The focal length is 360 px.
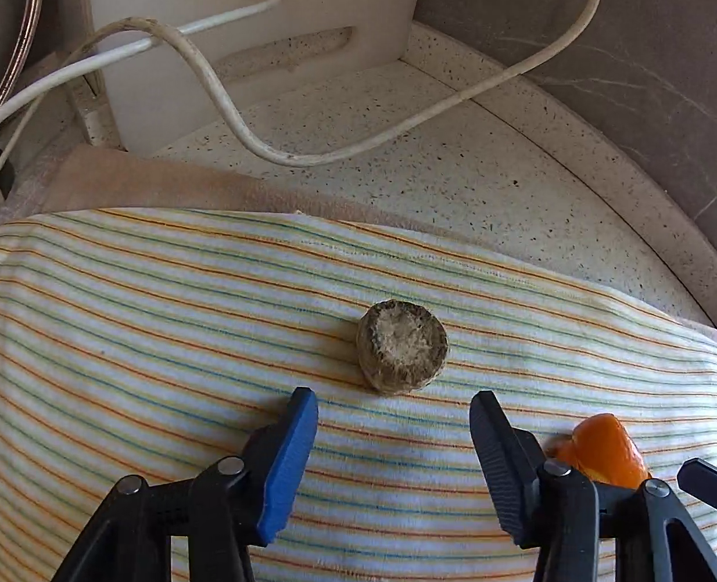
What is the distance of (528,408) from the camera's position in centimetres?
13.6

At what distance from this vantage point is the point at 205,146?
0.697 ft

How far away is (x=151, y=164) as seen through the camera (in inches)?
6.51

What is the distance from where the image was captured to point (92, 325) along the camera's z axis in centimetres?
12.2

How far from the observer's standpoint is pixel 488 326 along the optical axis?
153 millimetres

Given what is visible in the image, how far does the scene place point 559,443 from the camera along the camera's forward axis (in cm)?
12.9

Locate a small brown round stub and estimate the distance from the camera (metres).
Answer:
(401, 354), 0.124 metres

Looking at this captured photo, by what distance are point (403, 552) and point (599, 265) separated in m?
0.225

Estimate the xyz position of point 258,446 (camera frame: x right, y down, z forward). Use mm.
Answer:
(-27, 40, 85)

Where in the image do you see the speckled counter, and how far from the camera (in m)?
(505, 184), 0.237 m

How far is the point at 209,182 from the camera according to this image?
0.541 feet

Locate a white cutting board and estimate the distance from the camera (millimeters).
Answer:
[250,27], 185 millimeters

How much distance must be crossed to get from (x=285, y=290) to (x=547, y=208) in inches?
7.83

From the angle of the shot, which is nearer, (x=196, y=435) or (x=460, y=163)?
(x=196, y=435)

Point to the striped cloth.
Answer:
(156, 312)

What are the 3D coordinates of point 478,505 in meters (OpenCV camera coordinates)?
(0.045, 0.083, 0.115)

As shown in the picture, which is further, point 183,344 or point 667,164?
point 667,164

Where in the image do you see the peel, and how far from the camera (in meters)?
(604,453), 0.100 meters

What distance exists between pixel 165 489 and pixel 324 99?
276mm

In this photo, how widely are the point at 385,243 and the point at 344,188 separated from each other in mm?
63

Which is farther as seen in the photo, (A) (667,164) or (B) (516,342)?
(A) (667,164)

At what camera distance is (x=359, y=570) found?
98 mm
